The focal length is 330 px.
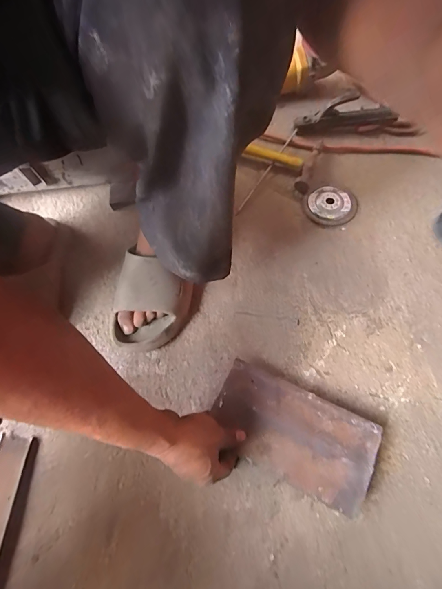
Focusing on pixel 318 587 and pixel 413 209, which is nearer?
pixel 318 587

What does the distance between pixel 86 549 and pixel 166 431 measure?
23.8cm

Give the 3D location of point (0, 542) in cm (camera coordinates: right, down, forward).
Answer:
(-28.0, 31.5, 41.4)

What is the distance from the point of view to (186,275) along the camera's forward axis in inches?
17.31

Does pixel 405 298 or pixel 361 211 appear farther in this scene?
pixel 361 211

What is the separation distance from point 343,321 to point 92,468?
426mm

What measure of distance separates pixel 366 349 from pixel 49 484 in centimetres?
49.1

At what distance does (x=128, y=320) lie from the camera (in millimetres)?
499

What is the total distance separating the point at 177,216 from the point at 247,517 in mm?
389

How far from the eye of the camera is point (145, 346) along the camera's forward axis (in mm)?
489

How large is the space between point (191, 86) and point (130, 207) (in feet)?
1.412

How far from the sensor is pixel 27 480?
0.448 m

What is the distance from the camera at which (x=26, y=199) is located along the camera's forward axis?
0.630 metres

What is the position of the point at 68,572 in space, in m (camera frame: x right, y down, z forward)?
(-0.191, 0.350, 0.409)

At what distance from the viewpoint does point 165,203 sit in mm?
387

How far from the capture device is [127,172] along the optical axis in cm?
57.6

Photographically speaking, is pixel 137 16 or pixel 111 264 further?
pixel 111 264

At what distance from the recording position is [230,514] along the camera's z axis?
424 mm

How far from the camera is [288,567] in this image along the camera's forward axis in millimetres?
399

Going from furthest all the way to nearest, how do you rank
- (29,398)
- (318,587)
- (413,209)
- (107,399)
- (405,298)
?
(413,209)
(405,298)
(318,587)
(107,399)
(29,398)

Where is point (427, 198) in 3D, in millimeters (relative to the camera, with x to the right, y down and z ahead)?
(369, -172, 583)

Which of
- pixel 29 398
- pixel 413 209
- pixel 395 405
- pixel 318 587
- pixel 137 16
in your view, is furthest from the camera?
pixel 413 209

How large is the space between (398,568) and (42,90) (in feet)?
2.135
